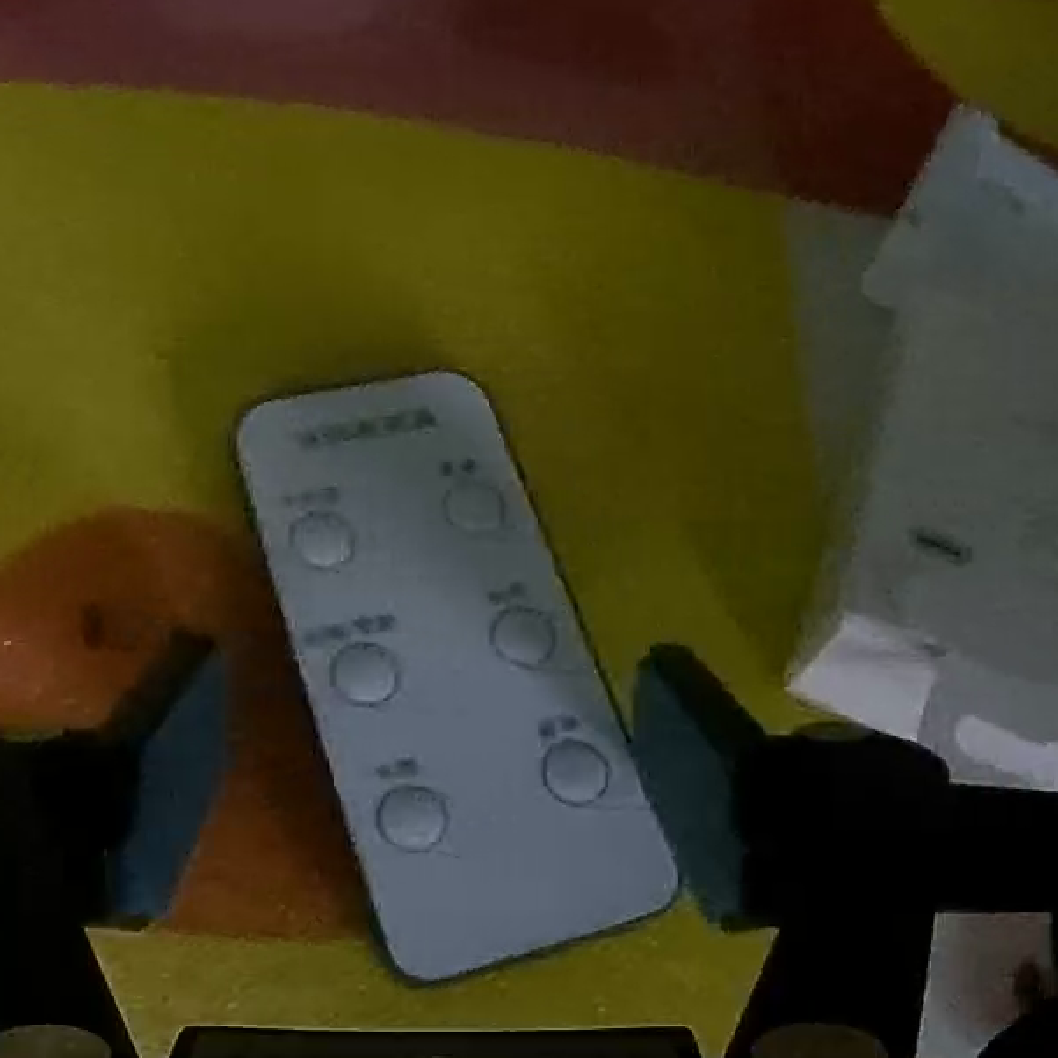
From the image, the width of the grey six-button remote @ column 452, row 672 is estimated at 4 centimeters.
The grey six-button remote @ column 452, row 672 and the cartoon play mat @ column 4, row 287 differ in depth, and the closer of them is the grey six-button remote.
